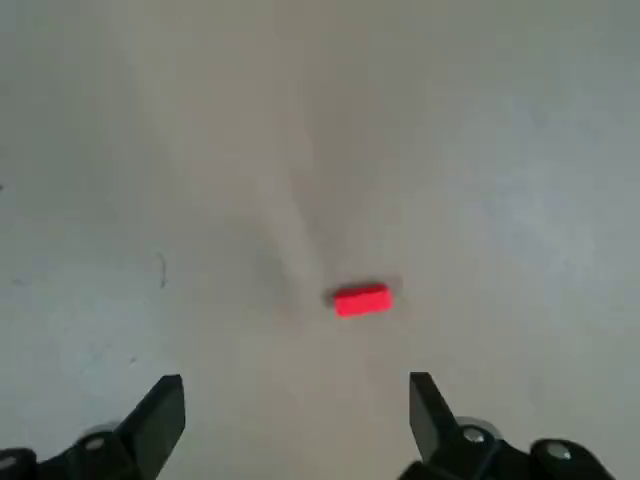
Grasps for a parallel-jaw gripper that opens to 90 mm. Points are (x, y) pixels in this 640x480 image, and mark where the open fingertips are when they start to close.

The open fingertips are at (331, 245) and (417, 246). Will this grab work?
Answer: No

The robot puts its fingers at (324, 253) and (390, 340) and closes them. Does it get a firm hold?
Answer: Yes

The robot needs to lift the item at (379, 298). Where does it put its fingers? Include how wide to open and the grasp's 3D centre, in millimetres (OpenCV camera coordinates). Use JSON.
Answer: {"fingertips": [[355, 269], [365, 323]], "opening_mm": 34, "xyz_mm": [23, 33, 228]}

